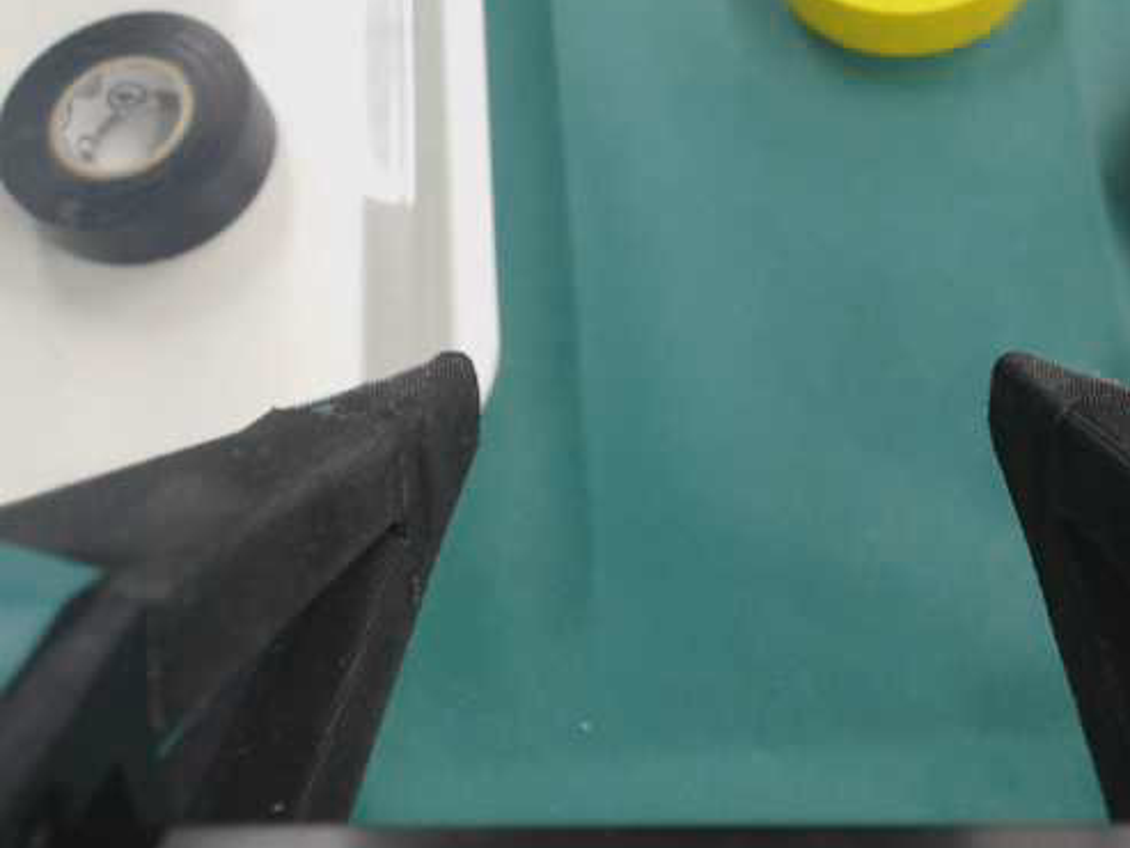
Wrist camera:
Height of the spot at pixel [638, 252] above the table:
0.0 cm
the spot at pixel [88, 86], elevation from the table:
2.0 cm
